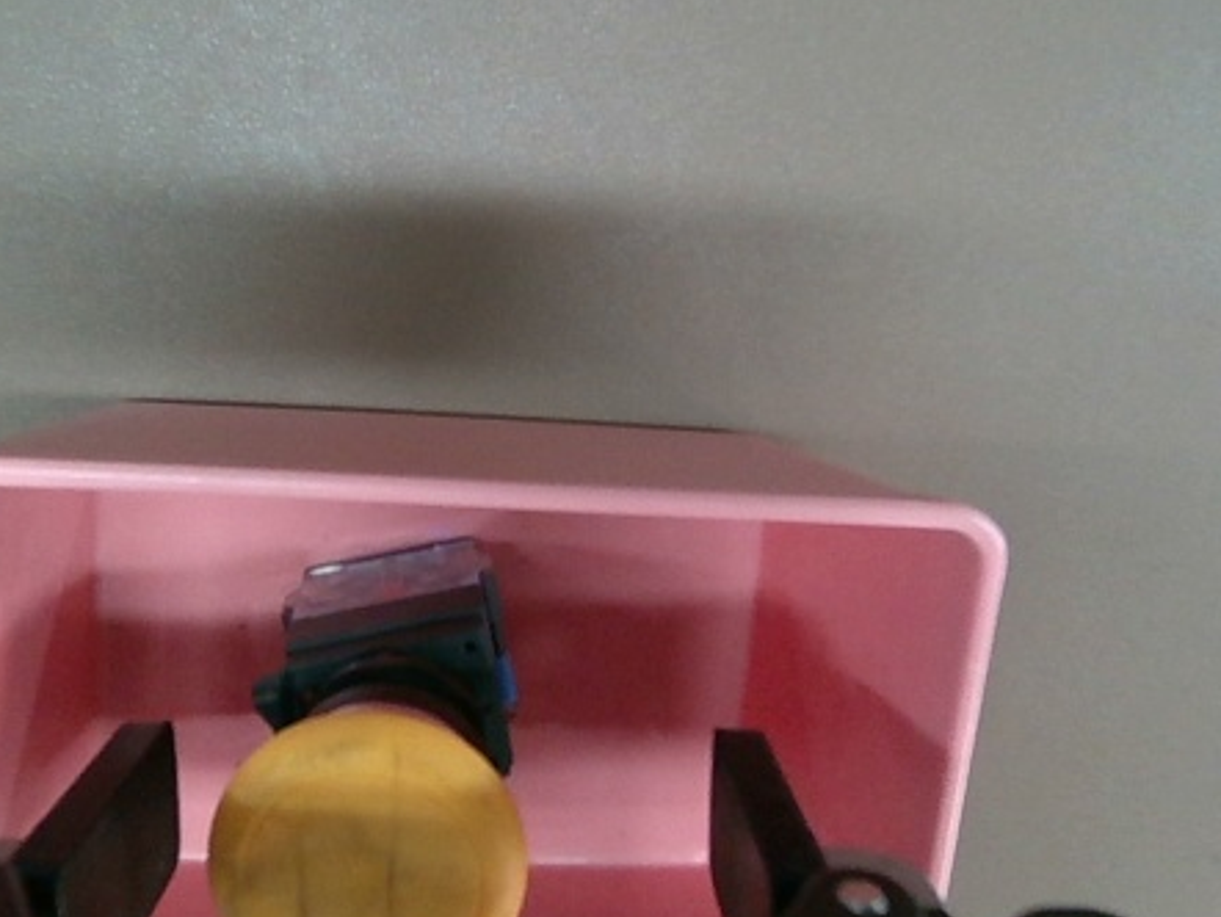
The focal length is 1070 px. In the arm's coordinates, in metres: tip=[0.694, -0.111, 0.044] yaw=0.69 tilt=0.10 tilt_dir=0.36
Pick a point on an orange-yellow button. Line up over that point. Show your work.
Orange-yellow button: at (366, 838)
Spot straight below the gripper: (453, 769)
Error right in the picture ≈ -0.012 m
Error up in the picture ≈ 0.011 m (measured parallel to the ground, though from here the point appears below the landing spot)
Picture right, in the arm's axes = (cos(yaw), sin(yaw)) = (cos(0.69), sin(0.69)) = (0.771, 0.637)
Picture up, in the arm's axes = (-sin(yaw), cos(yaw)) = (-0.637, 0.771)
Move = error right × picture right + error up × picture up = -0.012 × (0.771, 0.637) + 0.011 × (-0.637, 0.771) = (-0.016, 0.001) m
Target = tip + move = (0.694, -0.111) + (-0.016, 0.001) = (0.678, -0.110) m
Distance to move = √((-0.016)² + 0.001²) = 0.016 m
Lined up to begin with (within 0.02 m)? 0.016 < 0.02, so yes
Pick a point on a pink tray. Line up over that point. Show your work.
Pink tray: at (84, 575)
Spot straight below the gripper: (453, 769)
Error right in the picture ≈ -0.065 m
Error up in the picture ≈ 0.021 m
Picture right, in the arm's axes = (cos(yaw), sin(yaw)) = (cos(0.69), sin(0.69)) = (0.771, 0.637)
Picture up, in the arm's axes = (-sin(yaw), cos(yaw)) = (-0.637, 0.771)
Move = error right × picture right + error up × picture up = -0.065 × (0.771, 0.637) + 0.021 × (-0.637, 0.771) = (-0.063, -0.025) m
Target = tip + move = (0.694, -0.111) + (-0.063, -0.025) = (0.631, -0.136) m
Distance to move = √((-0.063)² + (-0.025)²) = 0.068 m
Lined up to begin with (within 0.02 m)? 0.068 ≥ 0.02, so no
